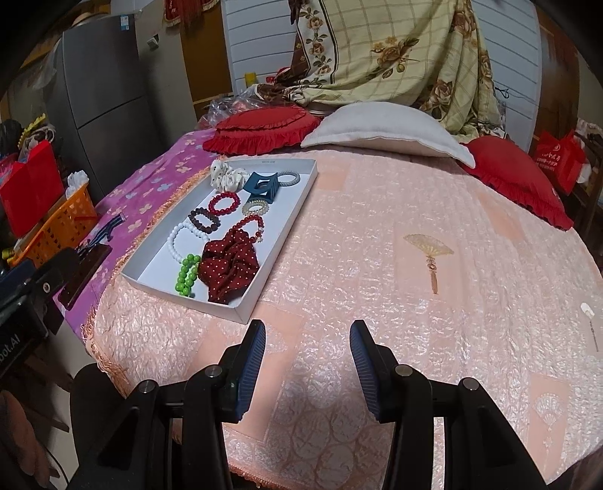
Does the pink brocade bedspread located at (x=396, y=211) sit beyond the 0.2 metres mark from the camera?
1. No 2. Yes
2
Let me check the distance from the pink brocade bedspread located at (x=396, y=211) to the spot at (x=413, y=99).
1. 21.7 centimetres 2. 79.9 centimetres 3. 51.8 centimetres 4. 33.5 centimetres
2
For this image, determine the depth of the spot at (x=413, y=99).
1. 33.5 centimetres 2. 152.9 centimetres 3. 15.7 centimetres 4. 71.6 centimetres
4
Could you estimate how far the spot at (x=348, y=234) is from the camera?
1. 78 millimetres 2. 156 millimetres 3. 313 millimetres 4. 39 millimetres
3
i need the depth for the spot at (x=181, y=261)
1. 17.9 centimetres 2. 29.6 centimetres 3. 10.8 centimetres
2
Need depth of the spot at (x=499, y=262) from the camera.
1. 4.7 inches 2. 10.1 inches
2
